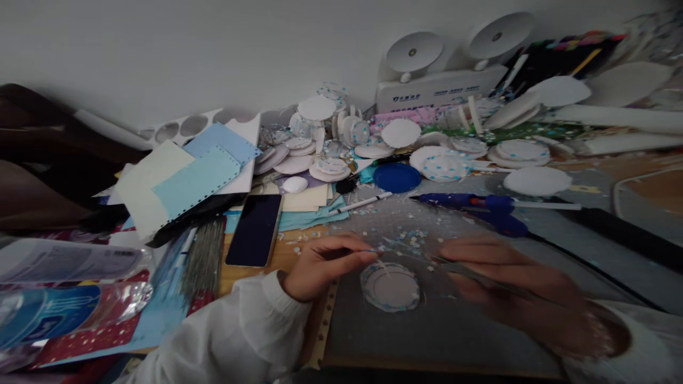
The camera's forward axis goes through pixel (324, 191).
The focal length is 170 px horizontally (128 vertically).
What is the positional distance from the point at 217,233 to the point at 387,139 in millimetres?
394

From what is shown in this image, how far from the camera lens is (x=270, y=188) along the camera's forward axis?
0.353 metres

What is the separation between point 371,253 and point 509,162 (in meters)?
0.342

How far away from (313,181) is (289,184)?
0.048 metres

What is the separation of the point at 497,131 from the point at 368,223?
13.08 inches

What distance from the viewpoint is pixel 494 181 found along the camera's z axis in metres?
0.294

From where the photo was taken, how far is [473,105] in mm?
261

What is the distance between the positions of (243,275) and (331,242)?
0.594ft

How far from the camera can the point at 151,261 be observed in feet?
0.986

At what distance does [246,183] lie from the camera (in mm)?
308

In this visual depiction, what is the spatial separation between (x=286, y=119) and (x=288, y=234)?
367mm

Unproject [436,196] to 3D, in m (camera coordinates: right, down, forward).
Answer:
(0.161, 0.009, 0.243)

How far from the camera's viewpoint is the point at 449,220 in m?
0.260

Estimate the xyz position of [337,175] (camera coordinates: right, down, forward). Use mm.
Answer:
(25, -40, 316)

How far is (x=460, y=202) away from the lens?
21.6 cm

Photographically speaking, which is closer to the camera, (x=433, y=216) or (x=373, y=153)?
(x=433, y=216)

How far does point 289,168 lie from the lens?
1.105 feet

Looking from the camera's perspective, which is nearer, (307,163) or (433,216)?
(433,216)

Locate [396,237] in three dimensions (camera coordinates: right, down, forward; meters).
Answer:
(0.111, 0.093, 0.257)

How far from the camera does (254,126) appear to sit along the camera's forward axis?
356 millimetres
